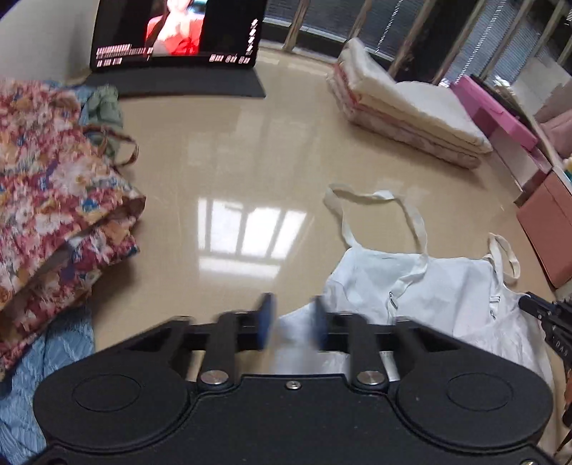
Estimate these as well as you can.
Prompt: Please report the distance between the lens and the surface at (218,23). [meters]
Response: ~0.313 m.

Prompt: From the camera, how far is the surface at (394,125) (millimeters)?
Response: ~345 mm.

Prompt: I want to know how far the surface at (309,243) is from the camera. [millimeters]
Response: ~209 mm.

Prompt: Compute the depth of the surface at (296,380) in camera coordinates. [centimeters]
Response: ~6.0 cm.

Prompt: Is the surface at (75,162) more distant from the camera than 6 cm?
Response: Yes.

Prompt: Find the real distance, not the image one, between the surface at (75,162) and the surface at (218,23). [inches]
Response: ~13.6 in.

